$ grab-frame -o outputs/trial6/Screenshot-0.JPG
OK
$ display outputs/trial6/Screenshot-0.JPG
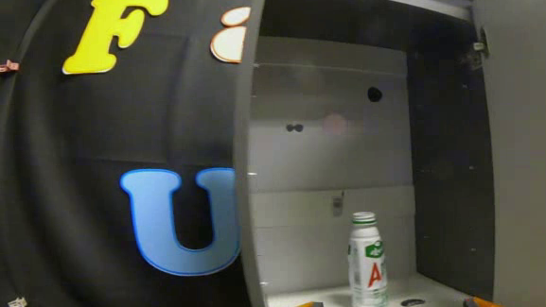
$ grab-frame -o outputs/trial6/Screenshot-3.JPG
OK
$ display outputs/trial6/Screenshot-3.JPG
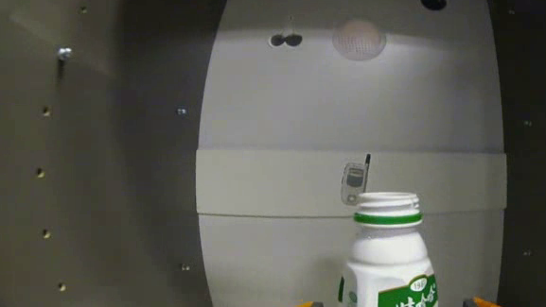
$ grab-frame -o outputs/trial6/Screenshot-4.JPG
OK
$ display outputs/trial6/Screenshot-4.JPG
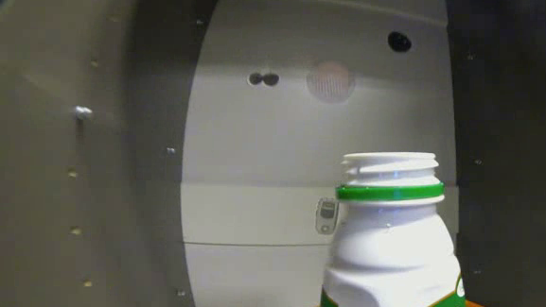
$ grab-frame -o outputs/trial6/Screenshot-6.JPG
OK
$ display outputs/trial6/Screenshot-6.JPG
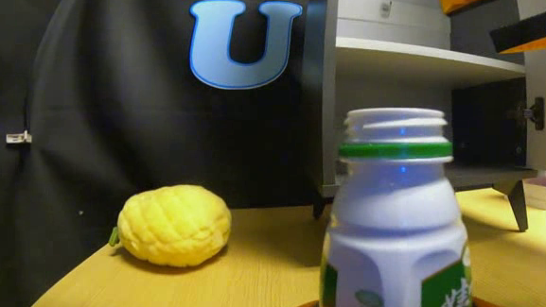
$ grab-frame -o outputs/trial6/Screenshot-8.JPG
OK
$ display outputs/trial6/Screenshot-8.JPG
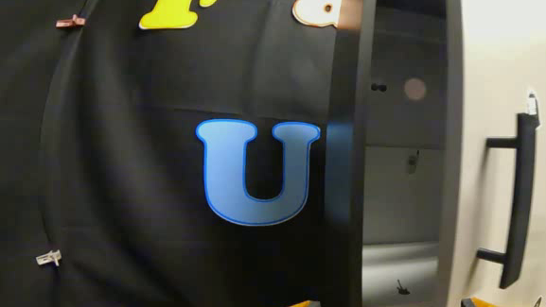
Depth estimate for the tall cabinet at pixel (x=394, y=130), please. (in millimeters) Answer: About 608 mm
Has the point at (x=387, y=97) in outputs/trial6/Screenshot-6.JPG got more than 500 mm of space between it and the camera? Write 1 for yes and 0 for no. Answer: 1
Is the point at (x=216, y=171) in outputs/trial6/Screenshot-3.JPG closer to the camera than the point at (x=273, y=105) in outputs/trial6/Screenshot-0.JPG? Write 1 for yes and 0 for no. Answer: 1
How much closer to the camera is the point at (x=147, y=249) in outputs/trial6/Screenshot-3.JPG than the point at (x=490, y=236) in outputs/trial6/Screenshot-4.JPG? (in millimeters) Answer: 56 mm
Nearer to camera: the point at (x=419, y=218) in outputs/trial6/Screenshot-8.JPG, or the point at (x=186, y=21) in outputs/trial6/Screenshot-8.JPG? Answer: The point at (x=419, y=218) in outputs/trial6/Screenshot-8.JPG
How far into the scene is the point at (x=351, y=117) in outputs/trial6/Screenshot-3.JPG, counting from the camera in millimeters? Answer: About 314 mm
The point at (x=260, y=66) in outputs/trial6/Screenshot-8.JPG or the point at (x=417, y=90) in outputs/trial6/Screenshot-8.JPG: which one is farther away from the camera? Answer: The point at (x=260, y=66) in outputs/trial6/Screenshot-8.JPG
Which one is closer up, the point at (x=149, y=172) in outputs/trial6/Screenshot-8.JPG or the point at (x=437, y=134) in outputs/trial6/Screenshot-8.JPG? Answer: The point at (x=437, y=134) in outputs/trial6/Screenshot-8.JPG
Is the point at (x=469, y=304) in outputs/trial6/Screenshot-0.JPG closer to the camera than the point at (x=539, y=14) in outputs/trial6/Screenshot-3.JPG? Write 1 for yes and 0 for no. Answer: 1
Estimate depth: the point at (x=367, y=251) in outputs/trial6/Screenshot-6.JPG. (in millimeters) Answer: About 86 mm
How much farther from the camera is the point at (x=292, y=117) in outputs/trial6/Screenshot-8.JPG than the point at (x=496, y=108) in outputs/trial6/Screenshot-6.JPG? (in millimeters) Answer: 334 mm
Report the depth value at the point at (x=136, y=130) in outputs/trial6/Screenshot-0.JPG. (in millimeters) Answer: About 745 mm
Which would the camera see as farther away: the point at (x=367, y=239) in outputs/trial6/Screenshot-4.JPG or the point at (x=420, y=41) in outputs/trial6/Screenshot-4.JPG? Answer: The point at (x=420, y=41) in outputs/trial6/Screenshot-4.JPG
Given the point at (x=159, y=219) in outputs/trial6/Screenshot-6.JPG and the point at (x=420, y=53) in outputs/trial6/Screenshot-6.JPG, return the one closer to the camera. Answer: The point at (x=420, y=53) in outputs/trial6/Screenshot-6.JPG
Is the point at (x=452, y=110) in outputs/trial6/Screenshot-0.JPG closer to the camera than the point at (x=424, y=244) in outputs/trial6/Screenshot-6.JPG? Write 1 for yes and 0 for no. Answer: 0
